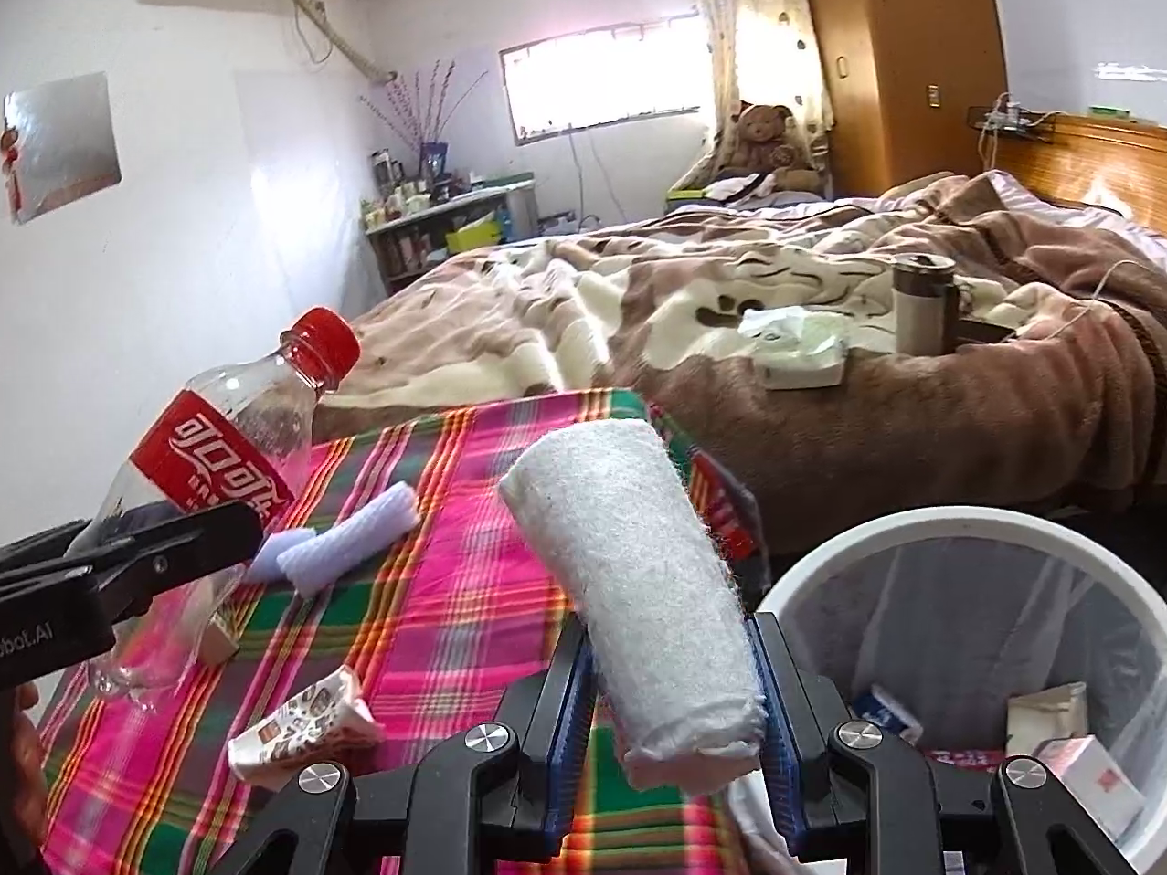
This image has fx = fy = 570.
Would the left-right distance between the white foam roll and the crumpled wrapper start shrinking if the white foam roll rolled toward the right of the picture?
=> no
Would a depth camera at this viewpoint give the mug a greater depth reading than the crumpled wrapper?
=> yes
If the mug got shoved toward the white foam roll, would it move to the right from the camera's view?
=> no
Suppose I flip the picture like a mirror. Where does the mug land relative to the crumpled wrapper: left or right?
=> left
